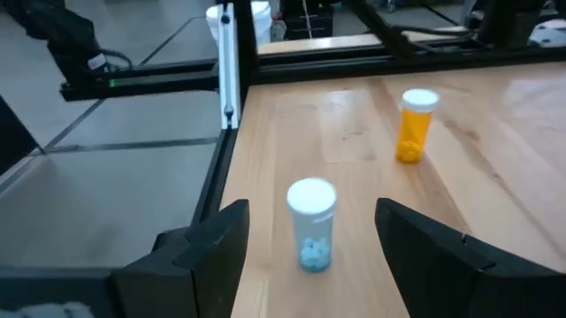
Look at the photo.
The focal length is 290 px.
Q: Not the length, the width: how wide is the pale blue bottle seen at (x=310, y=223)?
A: Approx. 0.9 inches
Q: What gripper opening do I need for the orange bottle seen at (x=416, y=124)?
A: Approx. 0.9 inches
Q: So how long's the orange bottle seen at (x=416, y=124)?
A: Approx. 2.6 inches
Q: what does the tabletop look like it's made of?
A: light wood
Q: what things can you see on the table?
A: two small bottles with white caps
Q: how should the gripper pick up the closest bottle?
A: close the fingers gently around its sides and lift it straight up so it doesn't tip.
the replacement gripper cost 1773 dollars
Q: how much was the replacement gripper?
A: 1773 dollars
